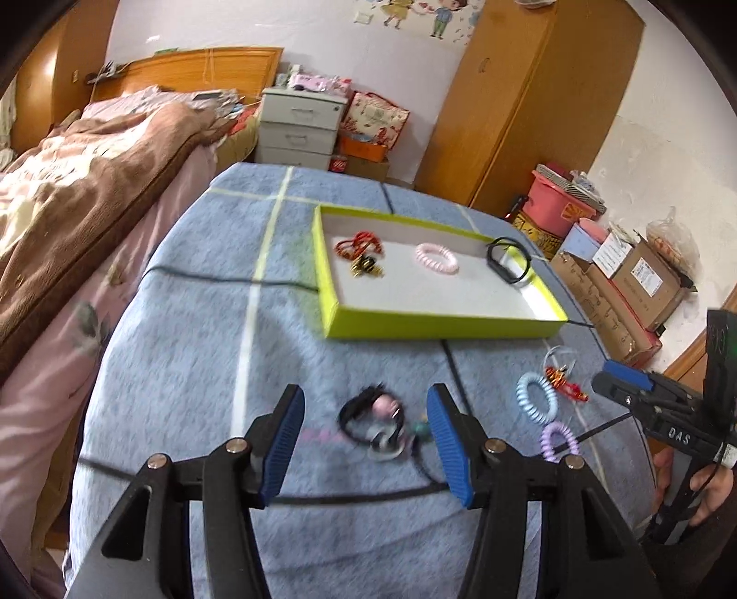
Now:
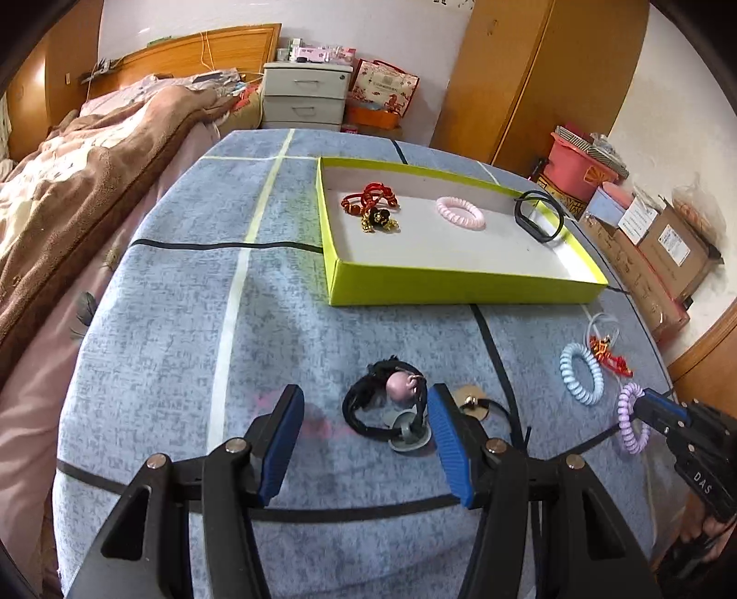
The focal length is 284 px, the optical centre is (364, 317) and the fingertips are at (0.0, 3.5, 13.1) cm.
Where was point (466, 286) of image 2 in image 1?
[438, 325]
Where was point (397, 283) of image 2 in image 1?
[380, 322]
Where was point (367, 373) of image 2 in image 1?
[358, 394]
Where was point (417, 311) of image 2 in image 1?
[396, 345]
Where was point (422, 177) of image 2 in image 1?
[405, 225]
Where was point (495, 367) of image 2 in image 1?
[459, 391]
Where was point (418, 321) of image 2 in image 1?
[397, 353]
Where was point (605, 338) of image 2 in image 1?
[562, 368]
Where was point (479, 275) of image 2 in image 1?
[449, 316]
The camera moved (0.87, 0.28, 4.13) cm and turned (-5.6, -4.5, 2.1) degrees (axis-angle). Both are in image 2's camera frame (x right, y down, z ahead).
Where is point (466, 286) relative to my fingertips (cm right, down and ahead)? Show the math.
Same point in image 1: (438, 325)
Lens distortion: small
Without the rotation = (438, 325) rotated by (5.6, 4.5, -2.1) degrees = (462, 294)
Disparity in y = 294 - 286 = 8 px, too small to triangulate
Depth by eye ≈ 16.8 cm
Right of the camera ≈ 6.4 cm
Down from the camera ≈ -1.9 cm
Offset = (right, down, depth) - fingertips = (6.4, -1.9, 16.8) - (0.0, 3.5, 13.1) = (6.4, -5.4, 3.7) cm
Would the fingertips close on that exact spot? no
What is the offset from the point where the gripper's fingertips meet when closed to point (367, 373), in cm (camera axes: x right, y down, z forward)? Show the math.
Same point in image 1: (358, 394)
Lens distortion: too large to triangulate
Depth by eye ≈ 14.1 cm
Right of the camera = (x - centre x) · depth / focal length = (367 - 364) · 14.1 / 284 = 0.1 cm
Down from the camera = (y - centre y) · depth / focal length = (373 - 317) · 14.1 / 284 = 2.8 cm
Offset = (right, down, depth) - fingertips = (0.1, 2.8, 14.1) - (0.0, 3.5, 13.1) = (0.1, -0.7, 1.0) cm
Would the fingertips close on that exact spot? maybe
